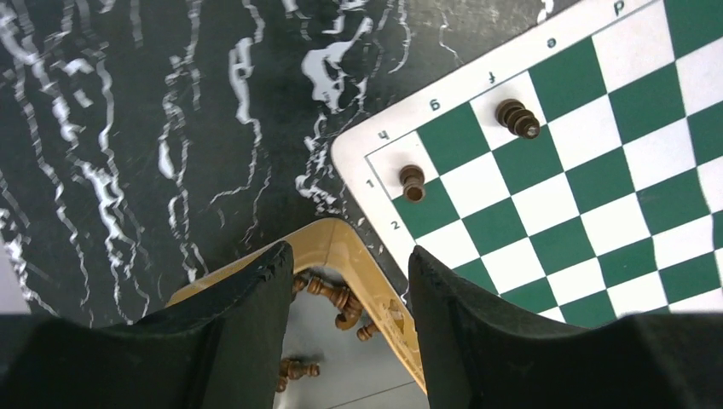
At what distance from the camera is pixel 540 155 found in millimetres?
239

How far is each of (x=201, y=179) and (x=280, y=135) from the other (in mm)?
69

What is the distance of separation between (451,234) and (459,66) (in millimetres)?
116

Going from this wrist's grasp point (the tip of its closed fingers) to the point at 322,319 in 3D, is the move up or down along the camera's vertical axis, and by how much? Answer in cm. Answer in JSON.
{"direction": "down", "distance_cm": 7.7}

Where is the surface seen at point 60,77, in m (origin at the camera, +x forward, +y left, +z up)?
(0.238, 0.193, 0.086)

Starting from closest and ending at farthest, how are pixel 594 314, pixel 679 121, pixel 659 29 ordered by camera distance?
pixel 659 29, pixel 679 121, pixel 594 314

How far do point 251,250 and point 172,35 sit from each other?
157mm

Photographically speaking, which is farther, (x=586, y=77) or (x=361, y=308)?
(x=361, y=308)

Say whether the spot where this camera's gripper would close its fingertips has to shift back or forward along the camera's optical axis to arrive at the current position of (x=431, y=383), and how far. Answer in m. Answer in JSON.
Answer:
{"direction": "back", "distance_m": 0.048}

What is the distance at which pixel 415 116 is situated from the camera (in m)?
0.23

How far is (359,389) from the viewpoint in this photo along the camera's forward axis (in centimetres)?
35.0

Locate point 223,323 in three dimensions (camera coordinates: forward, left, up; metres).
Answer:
(0.072, 0.026, -0.023)

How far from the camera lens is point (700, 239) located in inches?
10.13

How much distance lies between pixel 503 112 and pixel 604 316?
0.649 feet

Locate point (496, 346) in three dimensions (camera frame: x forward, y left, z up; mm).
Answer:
(56, -22, -21)

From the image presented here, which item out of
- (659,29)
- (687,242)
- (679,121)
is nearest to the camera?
(659,29)

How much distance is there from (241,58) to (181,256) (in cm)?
16.5

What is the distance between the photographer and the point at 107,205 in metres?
0.28

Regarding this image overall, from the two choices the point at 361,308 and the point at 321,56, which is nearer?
the point at 321,56

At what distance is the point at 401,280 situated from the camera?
0.29m

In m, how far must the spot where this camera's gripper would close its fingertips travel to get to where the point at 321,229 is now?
0.11

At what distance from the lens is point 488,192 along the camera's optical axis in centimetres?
25.3

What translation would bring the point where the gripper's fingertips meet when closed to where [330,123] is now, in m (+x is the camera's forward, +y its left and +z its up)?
(0.091, 0.014, 0.072)

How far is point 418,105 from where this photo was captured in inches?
9.05

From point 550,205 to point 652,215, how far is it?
0.07 metres

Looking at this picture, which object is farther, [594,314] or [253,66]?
[594,314]

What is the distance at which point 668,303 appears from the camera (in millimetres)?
284
